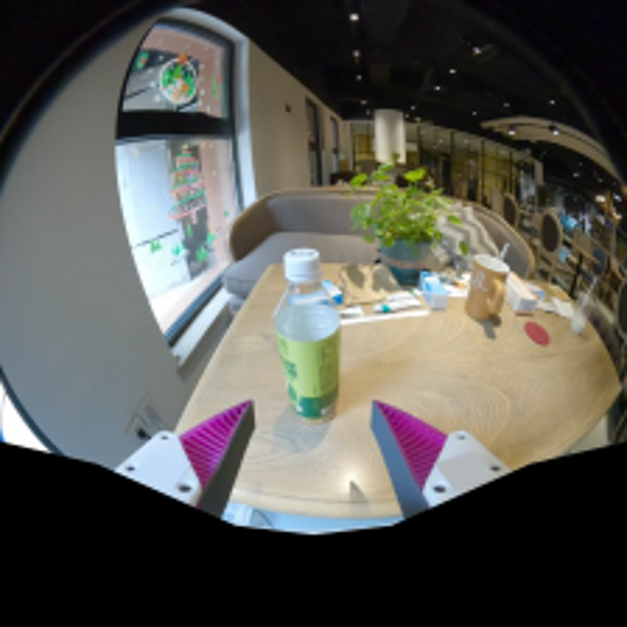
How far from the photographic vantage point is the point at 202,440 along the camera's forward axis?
92mm

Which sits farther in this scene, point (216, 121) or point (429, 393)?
point (216, 121)

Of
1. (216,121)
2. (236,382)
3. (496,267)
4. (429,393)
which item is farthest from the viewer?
(216,121)

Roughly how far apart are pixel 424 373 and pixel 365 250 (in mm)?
1056

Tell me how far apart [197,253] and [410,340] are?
1.25 metres

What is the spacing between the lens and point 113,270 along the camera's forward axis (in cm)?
54.5

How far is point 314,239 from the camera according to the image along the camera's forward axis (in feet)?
4.90

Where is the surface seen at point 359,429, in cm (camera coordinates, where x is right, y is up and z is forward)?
(5.7, -15.1, 28.6)

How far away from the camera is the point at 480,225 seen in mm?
1197

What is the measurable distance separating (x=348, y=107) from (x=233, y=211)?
5160 mm

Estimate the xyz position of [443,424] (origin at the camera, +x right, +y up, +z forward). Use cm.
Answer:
(17.6, -15.3, 27.5)

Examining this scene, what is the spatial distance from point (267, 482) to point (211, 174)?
159.6cm

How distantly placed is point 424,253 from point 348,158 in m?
6.09

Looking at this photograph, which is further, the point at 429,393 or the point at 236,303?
the point at 236,303

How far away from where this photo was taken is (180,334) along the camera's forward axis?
1094mm

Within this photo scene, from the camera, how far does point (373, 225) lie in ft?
1.76

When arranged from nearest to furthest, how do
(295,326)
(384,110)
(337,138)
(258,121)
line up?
(295,326) → (258,121) → (384,110) → (337,138)

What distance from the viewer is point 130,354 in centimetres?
62.7

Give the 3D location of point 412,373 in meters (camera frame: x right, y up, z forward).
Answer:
(0.155, -0.098, 0.359)

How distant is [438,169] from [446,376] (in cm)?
657.3

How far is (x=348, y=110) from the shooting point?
4.38 m

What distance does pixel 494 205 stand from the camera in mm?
2864
